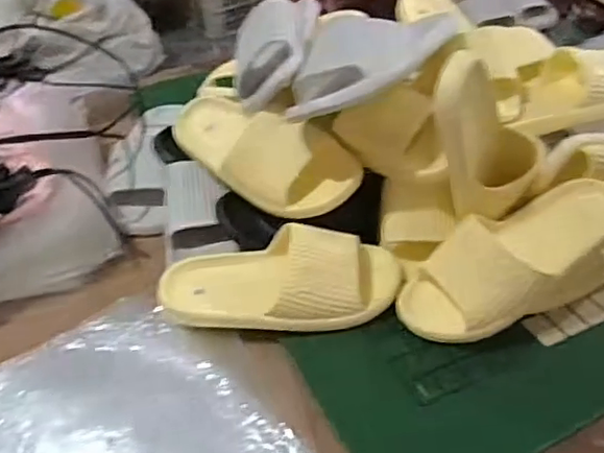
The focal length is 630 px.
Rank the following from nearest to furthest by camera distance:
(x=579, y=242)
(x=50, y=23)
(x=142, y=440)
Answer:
(x=142, y=440) < (x=579, y=242) < (x=50, y=23)

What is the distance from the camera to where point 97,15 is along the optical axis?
8.519ft

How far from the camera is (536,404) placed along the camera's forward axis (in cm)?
63.9

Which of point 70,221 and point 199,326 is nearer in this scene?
point 199,326

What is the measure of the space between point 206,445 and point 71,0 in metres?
2.37

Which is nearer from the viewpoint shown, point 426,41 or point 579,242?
point 579,242

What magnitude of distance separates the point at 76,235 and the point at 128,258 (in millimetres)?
68

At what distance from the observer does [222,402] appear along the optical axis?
59.5cm

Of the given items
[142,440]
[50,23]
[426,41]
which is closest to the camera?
[142,440]

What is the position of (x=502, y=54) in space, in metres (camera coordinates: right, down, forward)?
(0.254, -0.218, 0.788)

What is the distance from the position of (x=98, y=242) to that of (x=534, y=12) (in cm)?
108.6

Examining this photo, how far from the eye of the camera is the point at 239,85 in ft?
2.48

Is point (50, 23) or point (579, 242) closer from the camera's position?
point (579, 242)

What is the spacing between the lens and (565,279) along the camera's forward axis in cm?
61.6

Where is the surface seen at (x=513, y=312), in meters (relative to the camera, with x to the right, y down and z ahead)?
(0.209, 0.085, 0.611)

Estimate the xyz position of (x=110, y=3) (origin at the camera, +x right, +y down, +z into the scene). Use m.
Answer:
(-0.789, -0.918, 2.624)

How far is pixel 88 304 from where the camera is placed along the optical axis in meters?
0.77

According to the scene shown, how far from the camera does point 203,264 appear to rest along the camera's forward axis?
27.89 inches

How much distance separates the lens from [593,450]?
1.827 feet

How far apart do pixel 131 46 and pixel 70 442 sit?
2.41 meters

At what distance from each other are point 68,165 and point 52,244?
14.3 cm

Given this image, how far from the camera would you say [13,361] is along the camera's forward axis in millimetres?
667

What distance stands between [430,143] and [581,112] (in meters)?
0.27
